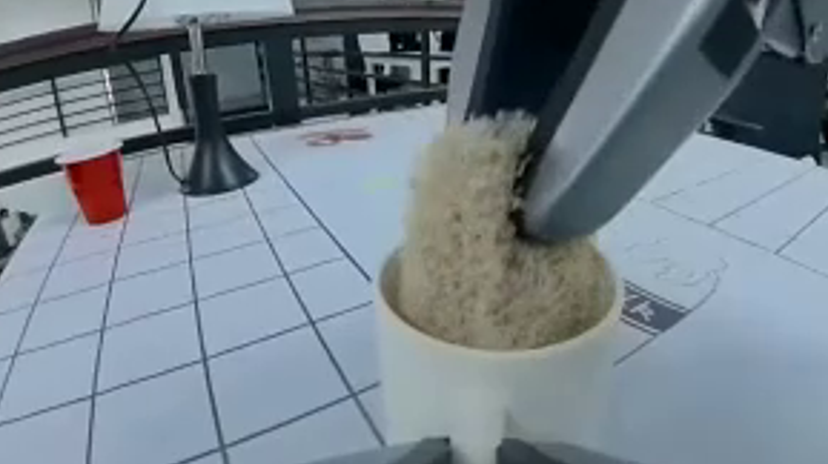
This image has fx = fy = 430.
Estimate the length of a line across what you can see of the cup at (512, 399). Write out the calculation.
Physical size ≈ 6.8 cm
Opposite edges: (386, 394), (604, 403)
Apparent size = √((604 - 386)² + (403 - 394)²) = 218 px
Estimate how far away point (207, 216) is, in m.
0.407
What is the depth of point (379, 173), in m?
0.527
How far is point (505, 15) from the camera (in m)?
0.131
